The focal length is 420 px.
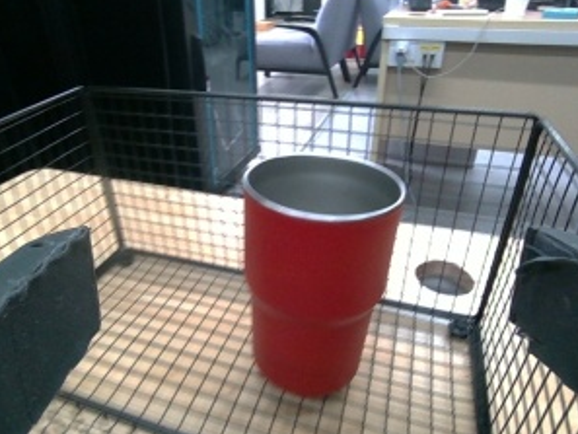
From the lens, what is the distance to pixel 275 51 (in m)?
3.16

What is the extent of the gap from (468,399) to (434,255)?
0.16 meters

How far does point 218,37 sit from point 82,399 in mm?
1540

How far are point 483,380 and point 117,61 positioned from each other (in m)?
1.42

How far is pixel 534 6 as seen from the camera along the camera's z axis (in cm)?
142.3

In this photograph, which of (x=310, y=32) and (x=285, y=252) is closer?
(x=285, y=252)

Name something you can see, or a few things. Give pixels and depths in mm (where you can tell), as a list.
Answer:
- cup (322, 273): 203 mm
- basket (148, 106)

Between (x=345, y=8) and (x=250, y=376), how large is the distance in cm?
331.8

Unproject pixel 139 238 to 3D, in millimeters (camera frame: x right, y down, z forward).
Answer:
(-156, 22, 432)

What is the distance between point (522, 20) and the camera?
127.5 centimetres

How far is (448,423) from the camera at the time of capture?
0.826ft

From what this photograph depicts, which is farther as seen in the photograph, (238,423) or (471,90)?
(471,90)

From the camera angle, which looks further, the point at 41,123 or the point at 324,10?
the point at 324,10

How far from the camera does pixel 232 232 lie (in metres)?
0.45

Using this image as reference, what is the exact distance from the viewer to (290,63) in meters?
3.18

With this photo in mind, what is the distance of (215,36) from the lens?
1.55 metres

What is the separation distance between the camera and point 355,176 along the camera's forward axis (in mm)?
253

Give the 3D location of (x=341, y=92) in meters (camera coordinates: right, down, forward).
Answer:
(0.390, -0.935, 3.189)
